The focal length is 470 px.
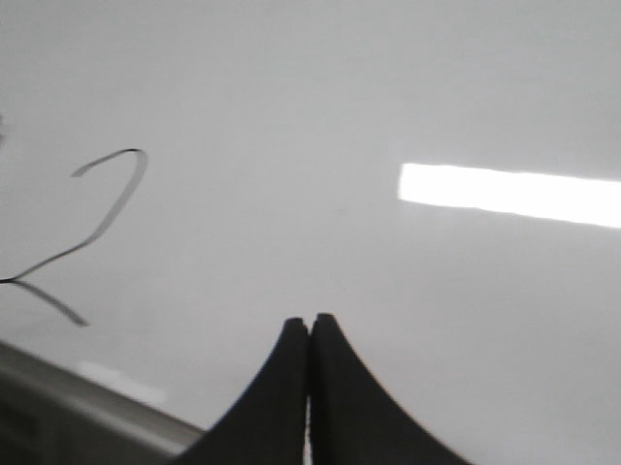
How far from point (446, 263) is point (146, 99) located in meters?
0.273

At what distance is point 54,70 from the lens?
43.5 cm

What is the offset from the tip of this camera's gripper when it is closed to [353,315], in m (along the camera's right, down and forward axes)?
(0.022, 0.023, 0.162)

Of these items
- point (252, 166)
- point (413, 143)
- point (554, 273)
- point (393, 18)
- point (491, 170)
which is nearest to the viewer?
point (554, 273)

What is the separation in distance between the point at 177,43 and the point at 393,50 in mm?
188

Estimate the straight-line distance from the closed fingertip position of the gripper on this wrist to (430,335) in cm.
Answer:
16.4

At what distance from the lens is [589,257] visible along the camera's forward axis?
262 millimetres

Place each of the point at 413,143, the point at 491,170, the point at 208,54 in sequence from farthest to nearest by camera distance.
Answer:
the point at 208,54 → the point at 413,143 → the point at 491,170

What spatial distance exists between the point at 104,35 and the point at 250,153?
21.2 centimetres

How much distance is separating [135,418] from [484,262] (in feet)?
0.740

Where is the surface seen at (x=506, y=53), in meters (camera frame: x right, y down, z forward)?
(0.131, -0.115, 0.326)

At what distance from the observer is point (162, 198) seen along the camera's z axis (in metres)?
0.346

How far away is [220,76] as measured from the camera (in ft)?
1.255

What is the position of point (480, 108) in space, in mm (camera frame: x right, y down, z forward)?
(109, -75, 314)

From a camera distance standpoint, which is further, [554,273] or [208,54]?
[208,54]

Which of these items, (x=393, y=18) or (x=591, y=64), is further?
(x=393, y=18)

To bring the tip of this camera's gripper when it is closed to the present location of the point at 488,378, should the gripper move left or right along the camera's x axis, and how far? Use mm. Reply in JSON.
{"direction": "right", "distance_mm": 90}

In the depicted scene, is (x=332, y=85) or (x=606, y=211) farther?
(x=332, y=85)

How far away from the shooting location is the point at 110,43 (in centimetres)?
43.3

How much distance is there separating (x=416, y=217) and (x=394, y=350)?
0.269ft

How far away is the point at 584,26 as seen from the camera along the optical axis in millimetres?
319

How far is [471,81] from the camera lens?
1.063 ft

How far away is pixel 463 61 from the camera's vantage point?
1.090 feet

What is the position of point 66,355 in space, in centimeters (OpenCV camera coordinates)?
(-16.1, 8.7, 31.2)

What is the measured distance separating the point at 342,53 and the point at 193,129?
5.01 inches

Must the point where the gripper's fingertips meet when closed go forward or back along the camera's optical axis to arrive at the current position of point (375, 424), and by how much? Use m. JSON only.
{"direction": "back", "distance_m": 0.047}

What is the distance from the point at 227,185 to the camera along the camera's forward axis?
0.338 m
